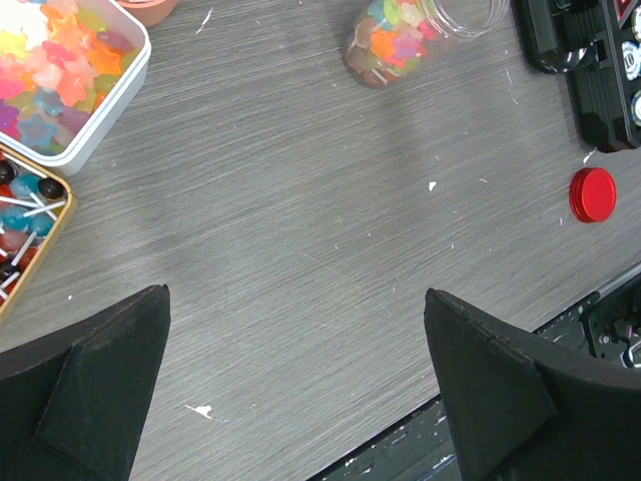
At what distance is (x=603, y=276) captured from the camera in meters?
0.53

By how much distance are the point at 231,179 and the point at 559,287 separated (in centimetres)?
38.8

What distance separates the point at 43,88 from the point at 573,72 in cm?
51.0

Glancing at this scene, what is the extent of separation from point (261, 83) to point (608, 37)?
1.177 ft

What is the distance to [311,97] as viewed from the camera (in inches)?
14.16

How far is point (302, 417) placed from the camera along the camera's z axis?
36.1cm

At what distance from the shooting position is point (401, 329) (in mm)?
403

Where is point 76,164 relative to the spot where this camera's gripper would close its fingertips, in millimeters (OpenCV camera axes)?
(-143, -66, 112)

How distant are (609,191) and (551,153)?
9.3cm

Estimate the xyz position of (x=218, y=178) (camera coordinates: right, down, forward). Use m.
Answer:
(-0.078, -0.047, 0.327)

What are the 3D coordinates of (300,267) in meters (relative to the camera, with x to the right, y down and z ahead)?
(-0.017, 0.022, 0.358)

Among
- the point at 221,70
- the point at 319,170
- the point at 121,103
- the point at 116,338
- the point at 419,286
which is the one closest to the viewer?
the point at 116,338

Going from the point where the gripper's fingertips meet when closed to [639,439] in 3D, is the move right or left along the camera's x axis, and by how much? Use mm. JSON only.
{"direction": "right", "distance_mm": 50}

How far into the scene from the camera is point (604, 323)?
51.7 cm

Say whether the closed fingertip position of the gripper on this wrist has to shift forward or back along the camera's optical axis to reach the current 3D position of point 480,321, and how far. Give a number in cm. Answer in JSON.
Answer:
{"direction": "back", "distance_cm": 4.0}

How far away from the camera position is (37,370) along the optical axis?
74mm

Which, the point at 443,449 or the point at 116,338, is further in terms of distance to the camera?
the point at 443,449

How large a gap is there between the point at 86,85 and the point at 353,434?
34.3 cm

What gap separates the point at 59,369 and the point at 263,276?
265 millimetres

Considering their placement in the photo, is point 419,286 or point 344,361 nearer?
point 344,361

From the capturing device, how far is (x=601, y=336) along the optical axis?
0.51 meters

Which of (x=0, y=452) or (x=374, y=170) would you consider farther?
(x=374, y=170)

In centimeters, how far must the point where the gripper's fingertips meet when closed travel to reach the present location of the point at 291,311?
21.0

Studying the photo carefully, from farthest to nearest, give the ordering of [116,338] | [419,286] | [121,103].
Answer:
[419,286]
[121,103]
[116,338]

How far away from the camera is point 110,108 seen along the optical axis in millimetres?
244

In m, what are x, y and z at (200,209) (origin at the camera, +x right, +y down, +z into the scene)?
(-0.090, -0.023, 0.322)

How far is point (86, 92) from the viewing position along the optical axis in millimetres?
267
